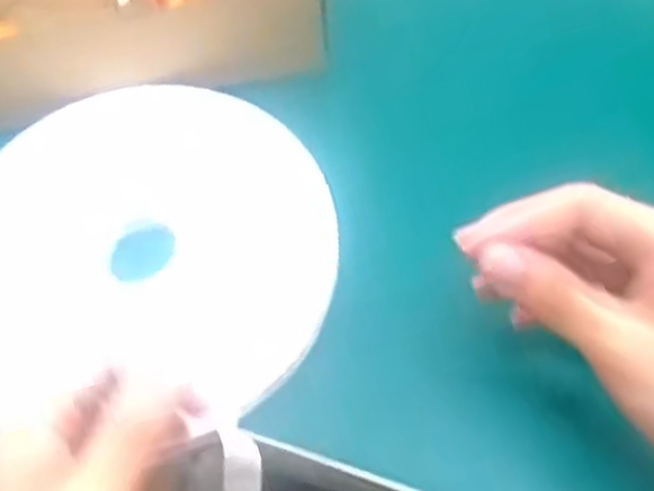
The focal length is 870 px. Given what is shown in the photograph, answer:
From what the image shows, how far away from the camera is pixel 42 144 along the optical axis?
1.464 ft

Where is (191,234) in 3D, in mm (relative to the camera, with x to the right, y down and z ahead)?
(-65, -5, 422)

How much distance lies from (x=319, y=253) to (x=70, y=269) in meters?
0.12

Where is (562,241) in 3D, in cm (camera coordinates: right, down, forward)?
(8.5, -0.1, 32.0)

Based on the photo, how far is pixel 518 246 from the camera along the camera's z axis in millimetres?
321

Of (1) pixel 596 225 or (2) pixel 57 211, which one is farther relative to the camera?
(2) pixel 57 211

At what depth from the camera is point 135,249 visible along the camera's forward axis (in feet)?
1.37

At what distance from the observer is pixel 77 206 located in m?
0.43

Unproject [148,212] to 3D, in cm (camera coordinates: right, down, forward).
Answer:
(-8.8, -1.6, 42.9)

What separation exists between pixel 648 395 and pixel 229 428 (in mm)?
171

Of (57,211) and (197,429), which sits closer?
(197,429)

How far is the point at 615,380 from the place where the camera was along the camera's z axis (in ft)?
1.01

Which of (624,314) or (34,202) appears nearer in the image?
(624,314)

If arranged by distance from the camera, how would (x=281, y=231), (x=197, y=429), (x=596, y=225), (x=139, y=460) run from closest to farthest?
(x=139, y=460)
(x=596, y=225)
(x=197, y=429)
(x=281, y=231)

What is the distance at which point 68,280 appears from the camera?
40.8cm

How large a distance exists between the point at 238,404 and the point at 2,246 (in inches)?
5.51

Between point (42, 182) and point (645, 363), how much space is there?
0.29 metres

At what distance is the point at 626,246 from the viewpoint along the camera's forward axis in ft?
1.02

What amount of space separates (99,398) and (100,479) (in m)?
0.03

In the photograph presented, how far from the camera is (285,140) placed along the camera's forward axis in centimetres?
43.8

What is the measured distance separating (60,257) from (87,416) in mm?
139

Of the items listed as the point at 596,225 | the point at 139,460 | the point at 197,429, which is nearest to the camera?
the point at 139,460

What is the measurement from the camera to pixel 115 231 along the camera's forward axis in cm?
42.3
